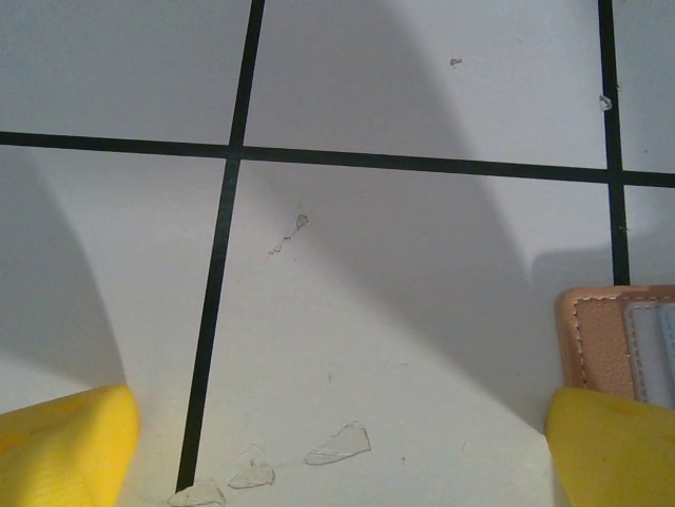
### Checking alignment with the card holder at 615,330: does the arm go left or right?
Right

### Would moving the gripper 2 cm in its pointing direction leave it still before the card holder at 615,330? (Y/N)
N

